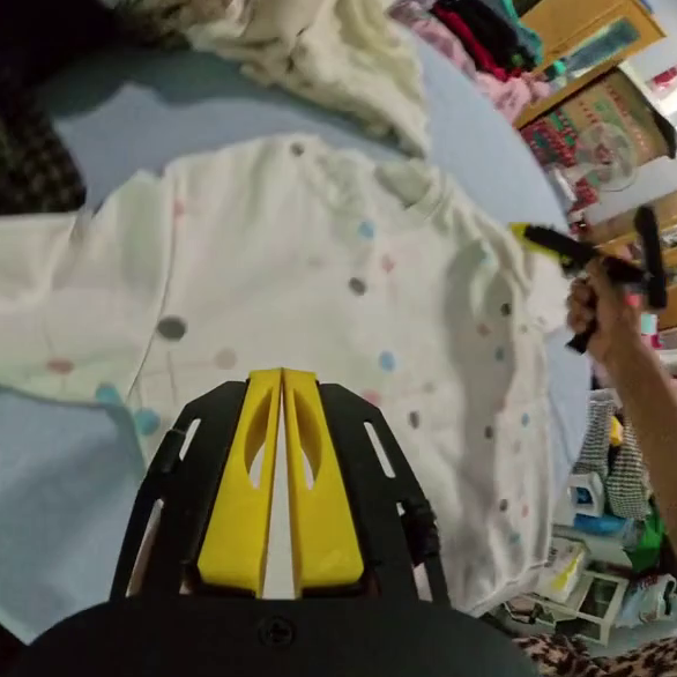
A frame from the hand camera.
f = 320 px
Q1. What depth would a depth sensor at the camera report for point 429,239? [inches] No need to be exact.
A1. The depth is 17 inches.

Q2. How far off is point 133,313 from whoever took this picture? [inches] No need to be exact.
A2. 9 inches.

Q3. Of point 402,379 and point 165,404, which lies nearer to the camera?
A3. The closer one is point 165,404.

